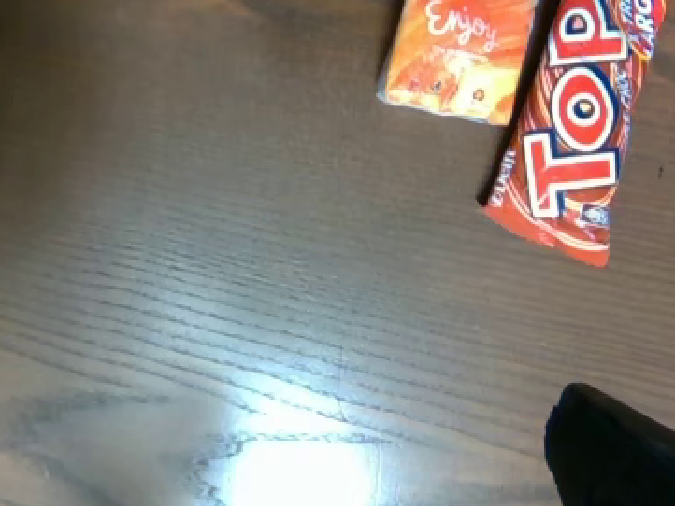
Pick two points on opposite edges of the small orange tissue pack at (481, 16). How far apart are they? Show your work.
Physical span: about 5.1 cm
Endpoints: (404, 1), (532, 27)
Span in pixels = sqrt((532 - 404)^2 + (27 - 1)^2) = 131 px
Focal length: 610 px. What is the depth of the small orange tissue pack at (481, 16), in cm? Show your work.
Depth = focal length * physical span / span in pixels = 610 * 5.1 / 131 = 23.7 cm
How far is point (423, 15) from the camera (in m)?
0.225
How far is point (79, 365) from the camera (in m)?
0.297
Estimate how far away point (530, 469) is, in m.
0.284
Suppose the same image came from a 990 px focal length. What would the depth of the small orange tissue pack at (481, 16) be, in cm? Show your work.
Depth = focal length * physical span / span in pixels = 990 * 5.1 / 131 = 38.5 cm
